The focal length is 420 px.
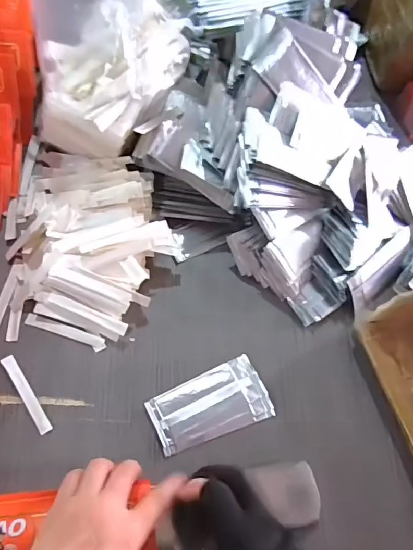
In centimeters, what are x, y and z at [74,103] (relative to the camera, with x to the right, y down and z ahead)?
(-14.7, -19.0, 45.5)

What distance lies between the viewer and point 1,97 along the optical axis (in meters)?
0.476

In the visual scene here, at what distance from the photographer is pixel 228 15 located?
0.495 metres

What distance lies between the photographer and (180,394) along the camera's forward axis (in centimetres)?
43.7

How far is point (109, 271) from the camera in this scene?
1.467 ft

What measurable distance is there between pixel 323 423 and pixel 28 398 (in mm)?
313

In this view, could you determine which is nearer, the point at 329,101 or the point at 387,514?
the point at 387,514

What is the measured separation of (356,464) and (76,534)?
11.64 inches

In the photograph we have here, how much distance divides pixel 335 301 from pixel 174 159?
0.807 feet

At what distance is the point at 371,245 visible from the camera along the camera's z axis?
51.3 cm

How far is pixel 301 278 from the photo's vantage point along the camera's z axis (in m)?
0.503

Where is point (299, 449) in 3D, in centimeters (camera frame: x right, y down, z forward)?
(9.5, 18.2, 44.2)

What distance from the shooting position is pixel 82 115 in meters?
0.452

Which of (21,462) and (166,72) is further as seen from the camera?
(166,72)

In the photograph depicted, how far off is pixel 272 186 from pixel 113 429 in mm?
311

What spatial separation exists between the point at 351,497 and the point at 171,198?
0.376m

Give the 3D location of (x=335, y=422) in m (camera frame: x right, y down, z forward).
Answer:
(0.135, 0.158, 0.460)

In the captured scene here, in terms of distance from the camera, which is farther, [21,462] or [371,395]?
[371,395]

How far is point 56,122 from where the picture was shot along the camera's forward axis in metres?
0.461

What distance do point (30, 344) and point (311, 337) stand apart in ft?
1.042

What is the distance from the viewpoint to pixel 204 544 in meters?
0.333

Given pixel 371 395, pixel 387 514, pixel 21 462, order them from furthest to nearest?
pixel 371 395 → pixel 387 514 → pixel 21 462

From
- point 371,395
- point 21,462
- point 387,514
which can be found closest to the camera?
point 21,462
